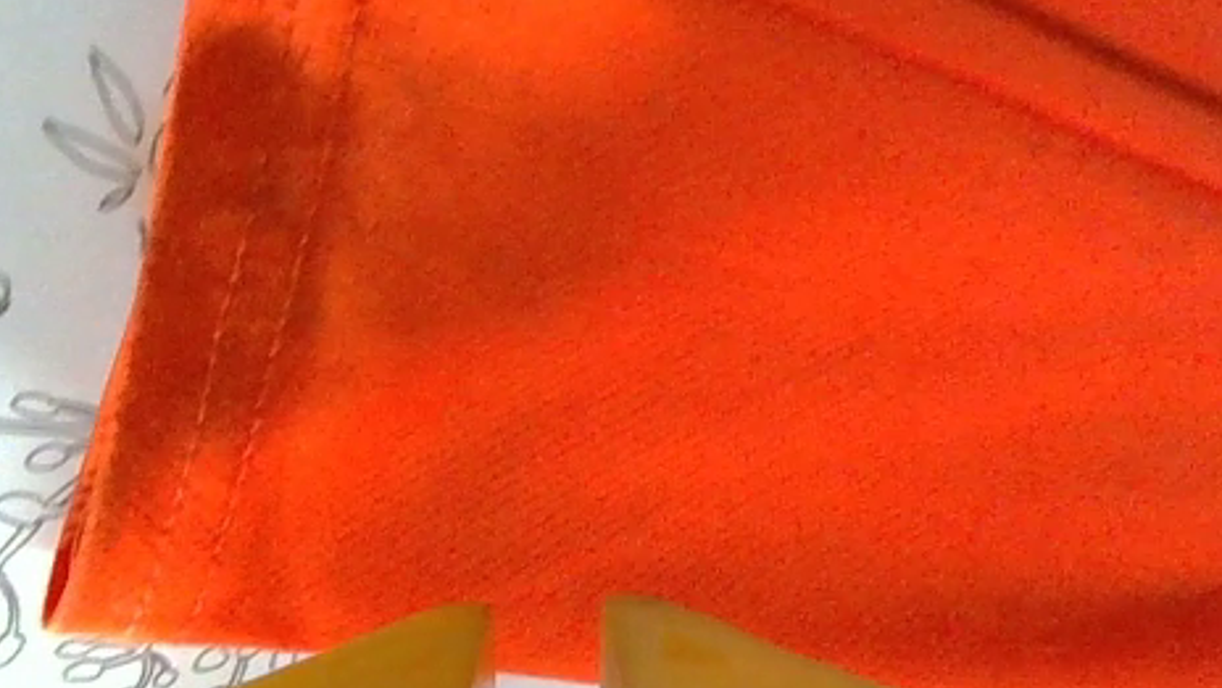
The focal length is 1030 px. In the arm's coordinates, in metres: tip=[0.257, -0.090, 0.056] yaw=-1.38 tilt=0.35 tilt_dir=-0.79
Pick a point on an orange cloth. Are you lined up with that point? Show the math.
Orange cloth: at (641, 233)
Going straight down, the gripper lands at: (459, 480)
Gap right in the image: about 0.024 m
Gap up in the image: about 0.030 m
Image right, in the arm's axes = (cos(yaw), sin(yaw)) = (cos(-1.38), sin(-1.38)) = (0.190, -0.982)
Image up, in the arm's axes = (-sin(yaw), cos(yaw)) = (0.982, 0.190)
Move = gap right * image right + gap up * image up = 0.024 * (0.190, -0.982) + 0.030 * (0.982, 0.190) = (0.034, -0.018) m
Target = tip + move = (0.257, -0.090) + (0.034, -0.018) = (0.291, -0.108) m
Distance to move = sqrt(0.034^2 + (-0.018)^2) = 0.038 m
Lined up (within 0.02 m)? 0.038 >= 0.02, so no
